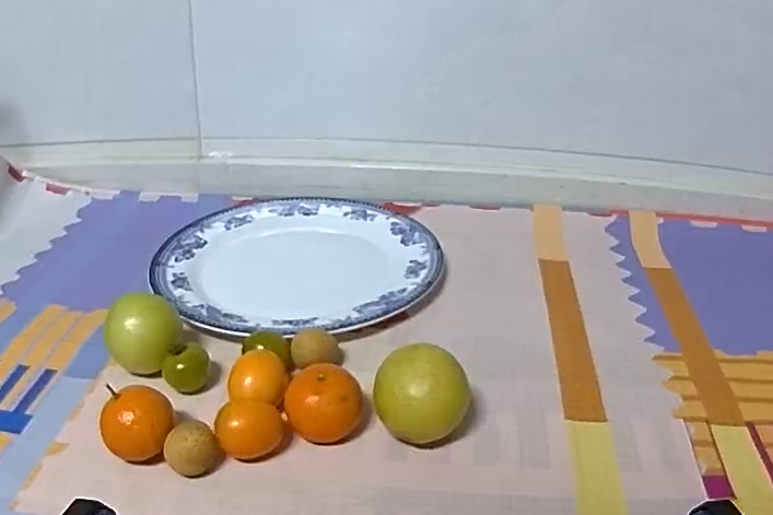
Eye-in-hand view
In a horizontally flipped copy of this image, which side of the small tan round fruit at pixel 188,451 would the large orange at pixel 323,401 be on, right or left?
[A] left
[B] right
=> [A]
After mirroring the image top-to-bottom, is the small orange at pixel 249,426 on the left or right side?
[A] left
[B] right
=> [A]
Which side edge, right or left, could the small tan round fruit at pixel 188,451 reach only after the longer sideways trip?
[A] left
[B] right
=> [B]
